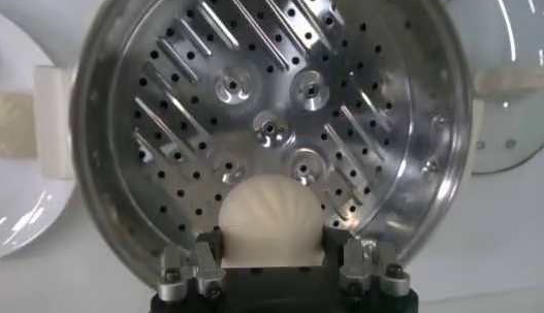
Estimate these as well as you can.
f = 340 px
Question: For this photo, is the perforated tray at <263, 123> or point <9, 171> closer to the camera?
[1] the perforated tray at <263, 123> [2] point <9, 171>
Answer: [1] the perforated tray at <263, 123>

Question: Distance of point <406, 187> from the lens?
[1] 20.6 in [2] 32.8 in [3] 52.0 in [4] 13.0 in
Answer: [4] 13.0 in

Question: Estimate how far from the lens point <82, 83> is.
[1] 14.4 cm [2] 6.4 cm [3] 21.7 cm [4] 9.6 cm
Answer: [3] 21.7 cm

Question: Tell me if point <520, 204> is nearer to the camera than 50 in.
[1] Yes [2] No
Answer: [1] Yes

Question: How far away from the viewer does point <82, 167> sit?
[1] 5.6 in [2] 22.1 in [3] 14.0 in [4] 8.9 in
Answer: [4] 8.9 in

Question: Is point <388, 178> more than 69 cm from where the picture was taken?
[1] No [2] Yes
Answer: [1] No

